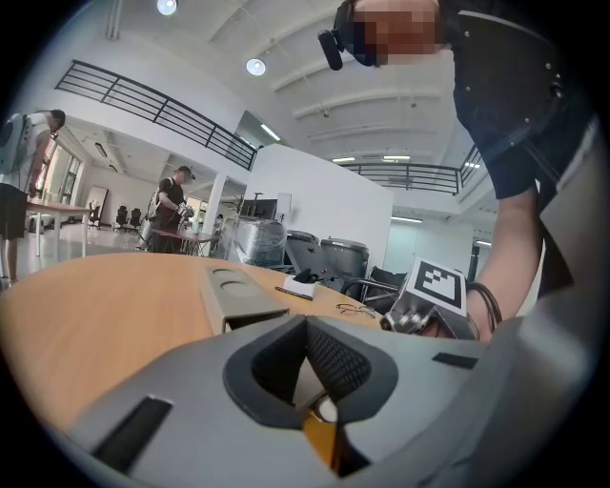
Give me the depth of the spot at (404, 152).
602.0 cm
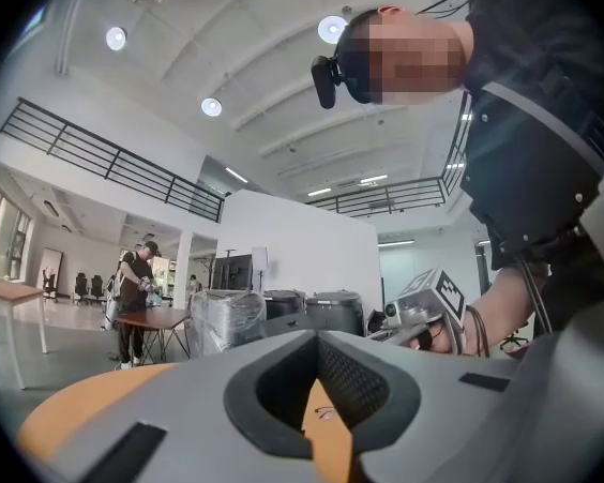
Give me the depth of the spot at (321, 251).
317.6 cm
